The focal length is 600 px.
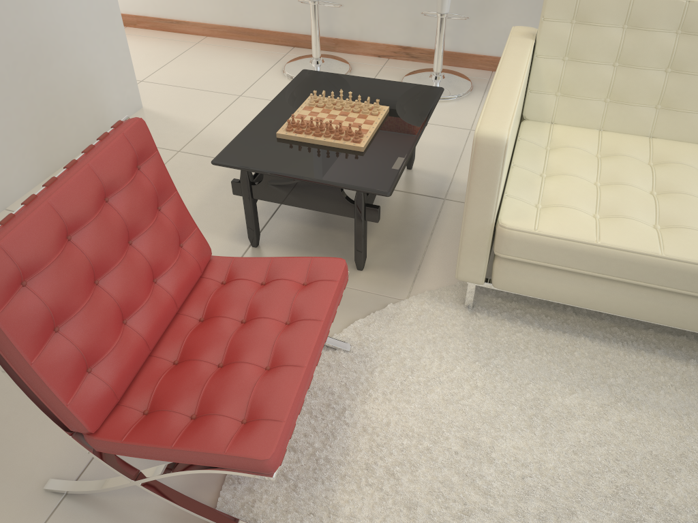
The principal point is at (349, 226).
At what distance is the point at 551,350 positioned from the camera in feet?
6.69

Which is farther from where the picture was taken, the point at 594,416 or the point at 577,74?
the point at 577,74

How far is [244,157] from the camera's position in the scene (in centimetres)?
226

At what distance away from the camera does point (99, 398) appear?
1440 mm

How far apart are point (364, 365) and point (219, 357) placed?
0.57 m

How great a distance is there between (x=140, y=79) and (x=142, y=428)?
9.65ft

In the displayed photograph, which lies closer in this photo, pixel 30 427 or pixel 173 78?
pixel 30 427

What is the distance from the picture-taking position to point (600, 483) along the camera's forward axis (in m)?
1.66

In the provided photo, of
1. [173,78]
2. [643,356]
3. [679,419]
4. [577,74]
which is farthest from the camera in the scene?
[173,78]

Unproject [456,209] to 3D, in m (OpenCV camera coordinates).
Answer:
(0.48, -0.07, 2.71)

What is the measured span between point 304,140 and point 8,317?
4.36 ft

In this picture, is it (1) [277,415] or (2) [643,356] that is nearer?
(1) [277,415]

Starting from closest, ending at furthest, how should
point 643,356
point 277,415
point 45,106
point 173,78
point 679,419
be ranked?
point 277,415, point 679,419, point 643,356, point 45,106, point 173,78

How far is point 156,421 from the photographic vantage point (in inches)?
56.8

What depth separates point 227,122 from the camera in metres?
3.39

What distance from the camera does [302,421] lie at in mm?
1823

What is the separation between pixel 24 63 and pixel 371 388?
2100 mm

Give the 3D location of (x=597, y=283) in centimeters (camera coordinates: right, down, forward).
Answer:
(79, 18, 191)

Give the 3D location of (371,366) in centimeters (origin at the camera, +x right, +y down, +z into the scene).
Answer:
(8, 46, 199)

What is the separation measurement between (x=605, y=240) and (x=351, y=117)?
3.67 ft

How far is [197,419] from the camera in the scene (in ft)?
4.73

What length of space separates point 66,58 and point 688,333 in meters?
2.92

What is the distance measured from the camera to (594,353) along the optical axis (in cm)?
203
